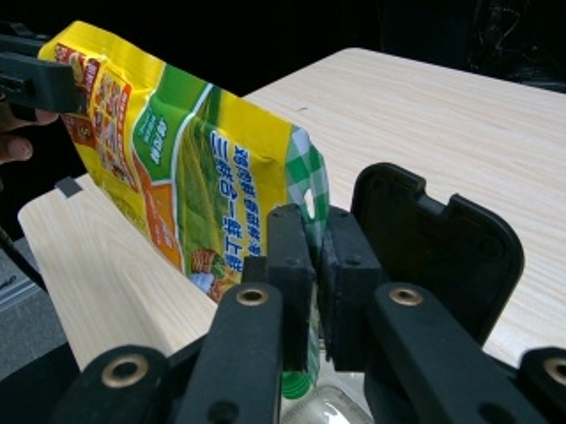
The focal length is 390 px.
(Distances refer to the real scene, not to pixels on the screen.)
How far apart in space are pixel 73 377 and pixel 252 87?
1251 millimetres

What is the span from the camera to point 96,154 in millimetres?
207

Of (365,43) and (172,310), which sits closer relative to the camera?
(172,310)

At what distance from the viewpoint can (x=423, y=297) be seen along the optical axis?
0.070 meters

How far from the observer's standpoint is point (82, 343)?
0.304 meters

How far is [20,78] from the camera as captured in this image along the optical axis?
17.3 cm

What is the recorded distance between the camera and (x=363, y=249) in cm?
8.2

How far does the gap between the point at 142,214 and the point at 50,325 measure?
1.099 metres

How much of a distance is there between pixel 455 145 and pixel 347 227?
39.0 centimetres

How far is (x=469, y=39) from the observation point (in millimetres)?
1444

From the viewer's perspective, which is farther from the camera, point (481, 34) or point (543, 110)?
point (481, 34)

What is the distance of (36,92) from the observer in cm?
17.5

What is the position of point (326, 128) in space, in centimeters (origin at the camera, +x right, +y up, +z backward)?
(5.5, 10.8, -49.7)

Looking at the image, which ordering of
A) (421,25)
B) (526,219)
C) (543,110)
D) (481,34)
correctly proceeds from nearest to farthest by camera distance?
1. (526,219)
2. (543,110)
3. (421,25)
4. (481,34)

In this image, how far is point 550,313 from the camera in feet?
0.893

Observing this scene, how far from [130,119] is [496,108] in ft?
1.507

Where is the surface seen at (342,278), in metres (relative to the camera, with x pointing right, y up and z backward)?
(0.011, -0.013, -0.075)

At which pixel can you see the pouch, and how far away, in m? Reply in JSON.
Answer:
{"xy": [183, 166], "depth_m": 0.153}
